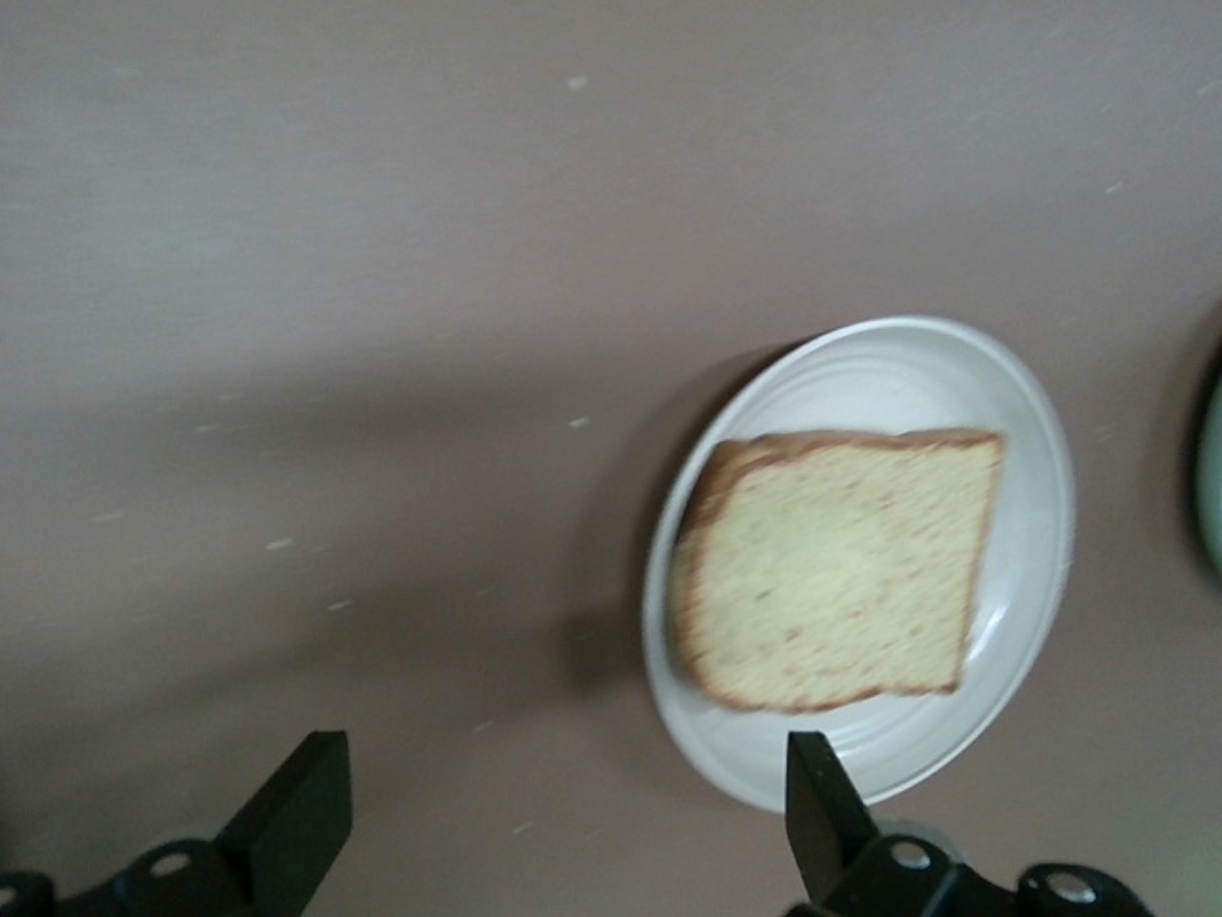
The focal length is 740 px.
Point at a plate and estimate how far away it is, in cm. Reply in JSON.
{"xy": [1039, 574], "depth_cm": 33.8}
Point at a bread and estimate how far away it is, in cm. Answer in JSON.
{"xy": [841, 566], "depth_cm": 30.6}
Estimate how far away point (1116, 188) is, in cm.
33.4
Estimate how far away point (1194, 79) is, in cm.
33.9
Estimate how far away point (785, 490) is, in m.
0.279
